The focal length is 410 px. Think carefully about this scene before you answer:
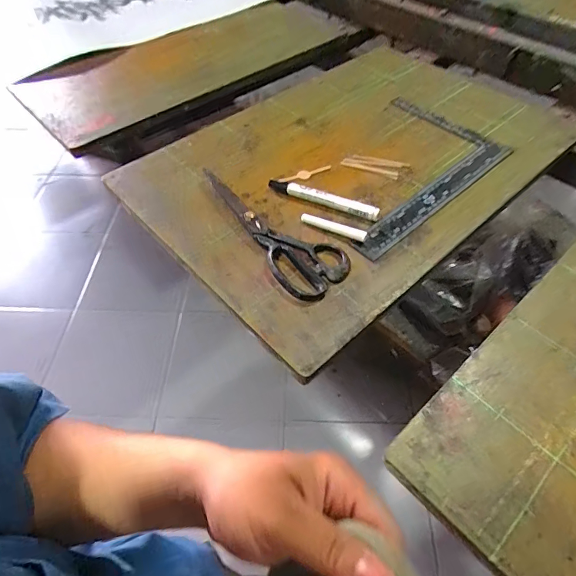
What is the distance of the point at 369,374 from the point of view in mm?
1360

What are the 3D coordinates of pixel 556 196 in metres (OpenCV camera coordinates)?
(0.814, -0.279, 1.252)

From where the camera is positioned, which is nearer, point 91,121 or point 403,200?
point 403,200

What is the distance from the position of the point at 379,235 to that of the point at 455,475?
0.886 feet

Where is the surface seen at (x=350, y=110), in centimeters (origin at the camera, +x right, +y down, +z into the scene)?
(10.4, -29.6, 68.9)

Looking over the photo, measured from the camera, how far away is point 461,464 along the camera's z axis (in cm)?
33.4

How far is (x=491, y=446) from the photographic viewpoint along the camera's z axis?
34.4 centimetres

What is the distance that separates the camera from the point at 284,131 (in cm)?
64.2

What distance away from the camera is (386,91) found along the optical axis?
71.3 cm

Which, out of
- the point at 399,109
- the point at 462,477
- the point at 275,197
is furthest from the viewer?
the point at 399,109

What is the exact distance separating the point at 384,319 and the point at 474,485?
0.94m

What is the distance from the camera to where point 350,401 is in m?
1.38

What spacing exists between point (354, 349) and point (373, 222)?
908 millimetres

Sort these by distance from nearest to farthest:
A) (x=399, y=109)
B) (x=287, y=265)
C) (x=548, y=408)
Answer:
(x=548, y=408), (x=287, y=265), (x=399, y=109)

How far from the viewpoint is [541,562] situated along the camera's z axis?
0.959 ft

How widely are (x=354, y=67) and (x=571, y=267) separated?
1.780ft

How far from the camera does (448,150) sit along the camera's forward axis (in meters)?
0.61

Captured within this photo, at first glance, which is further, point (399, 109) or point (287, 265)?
point (399, 109)

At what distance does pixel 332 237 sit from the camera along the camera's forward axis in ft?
1.65

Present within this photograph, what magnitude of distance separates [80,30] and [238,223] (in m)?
0.94

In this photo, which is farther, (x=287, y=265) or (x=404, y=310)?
(x=404, y=310)

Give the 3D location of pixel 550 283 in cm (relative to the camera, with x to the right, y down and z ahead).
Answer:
(28.5, -0.5, 44.8)

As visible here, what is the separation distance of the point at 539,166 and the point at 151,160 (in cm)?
55.0
